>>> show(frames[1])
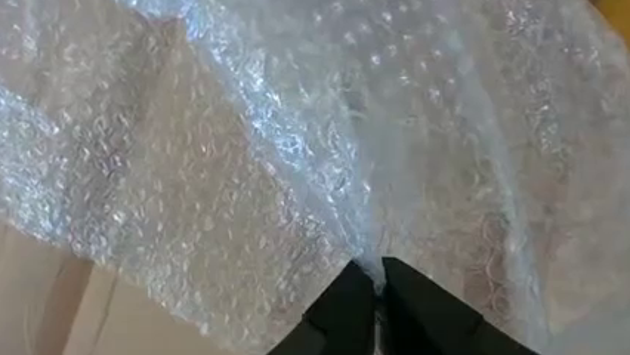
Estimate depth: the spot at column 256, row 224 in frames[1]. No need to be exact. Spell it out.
twenty-six centimetres
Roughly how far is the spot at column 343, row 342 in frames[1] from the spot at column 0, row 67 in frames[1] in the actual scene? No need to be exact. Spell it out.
twenty-seven centimetres
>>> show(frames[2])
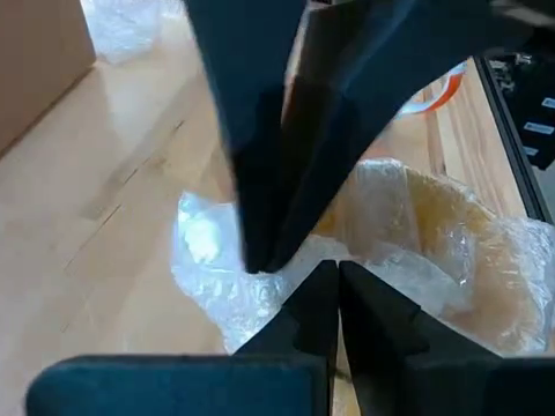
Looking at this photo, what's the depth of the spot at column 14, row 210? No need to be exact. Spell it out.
twenty-three centimetres
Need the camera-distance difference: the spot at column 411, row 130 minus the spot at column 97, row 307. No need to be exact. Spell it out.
twelve centimetres
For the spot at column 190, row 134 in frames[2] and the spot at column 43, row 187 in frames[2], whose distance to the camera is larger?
the spot at column 190, row 134 in frames[2]
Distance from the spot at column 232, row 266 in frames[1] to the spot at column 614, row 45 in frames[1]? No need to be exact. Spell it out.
twenty-five centimetres
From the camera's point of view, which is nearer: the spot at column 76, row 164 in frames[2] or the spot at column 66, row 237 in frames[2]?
the spot at column 66, row 237 in frames[2]
